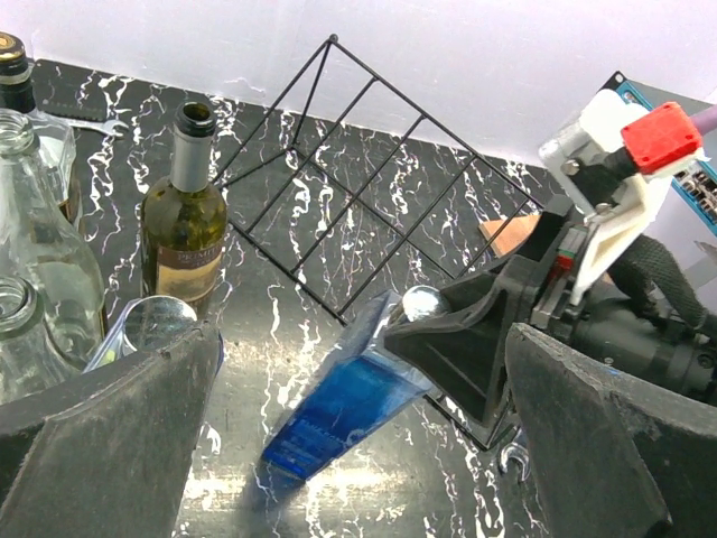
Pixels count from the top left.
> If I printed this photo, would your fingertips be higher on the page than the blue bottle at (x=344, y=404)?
yes
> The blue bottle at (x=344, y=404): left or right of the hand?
left
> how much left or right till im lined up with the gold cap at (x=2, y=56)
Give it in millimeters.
251 millimeters left
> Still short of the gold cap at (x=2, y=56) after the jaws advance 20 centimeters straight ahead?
yes
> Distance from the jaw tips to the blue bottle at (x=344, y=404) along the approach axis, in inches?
about 2.9 inches
